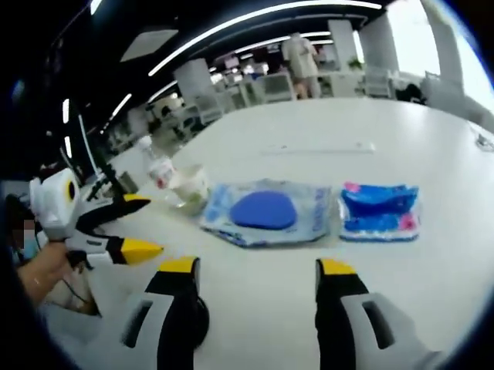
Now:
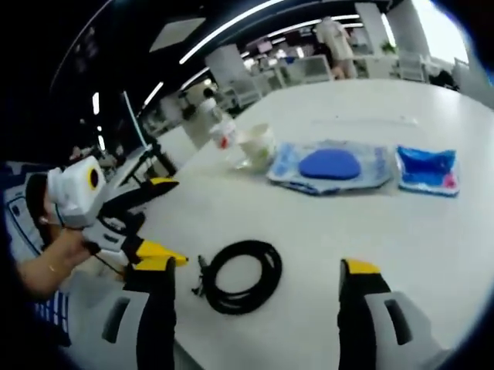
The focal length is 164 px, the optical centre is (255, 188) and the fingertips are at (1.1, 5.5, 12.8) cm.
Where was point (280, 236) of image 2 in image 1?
[207, 288]
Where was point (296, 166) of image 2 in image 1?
[228, 212]
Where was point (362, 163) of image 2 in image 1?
[299, 210]
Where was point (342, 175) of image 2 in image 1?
[274, 224]
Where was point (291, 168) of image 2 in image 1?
[223, 214]
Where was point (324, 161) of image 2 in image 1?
[257, 206]
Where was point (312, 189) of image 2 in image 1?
[241, 240]
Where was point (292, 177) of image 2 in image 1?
[223, 225]
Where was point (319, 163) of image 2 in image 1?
[252, 210]
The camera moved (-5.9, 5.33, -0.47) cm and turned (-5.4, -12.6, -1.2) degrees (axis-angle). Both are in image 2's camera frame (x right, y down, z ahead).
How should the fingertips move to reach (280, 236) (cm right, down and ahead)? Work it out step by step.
In image 1: (207, 288)
Lens distortion: too large to triangulate
Depth by eye: about 21.6 cm
Right of the camera: about 3.5 cm
Down from the camera: about 6.5 cm
From the fingertips = (right, down, depth) - fingertips = (3.5, 6.5, 21.6) - (1.1, 5.5, 12.8) = (2.4, 1.0, 8.8) cm
If I closed now, would that point be between the fingertips? no
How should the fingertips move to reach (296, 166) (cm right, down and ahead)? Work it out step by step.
In image 1: (228, 212)
Lens distortion: small
With the camera's turn undone = (228, 212) rotated by (5.4, 12.6, 1.2) degrees = (264, 196)
Disparity in x = 264 - 296 = -32 px
Pixels from centre = 264 - 255 = 9 px
Depth = (focal length * move right - pixels from centre * move ahead) / disparity = (164 * (-5.9) - 9 * (-0.47)) / (-32) = (-967.6 - (-4.23)) / (-32) = -963.37 / (-32) = 30.1 cm
Right of the camera: about 7.9 cm
Down from the camera: about -4.1 cm
From the fingertips = (right, down, depth) - fingertips = (7.9, -4.1, 30.1) - (1.1, 5.5, 12.8) = (6.8, -9.6, 17.3) cm
If I closed now, would that point be between the fingertips? no
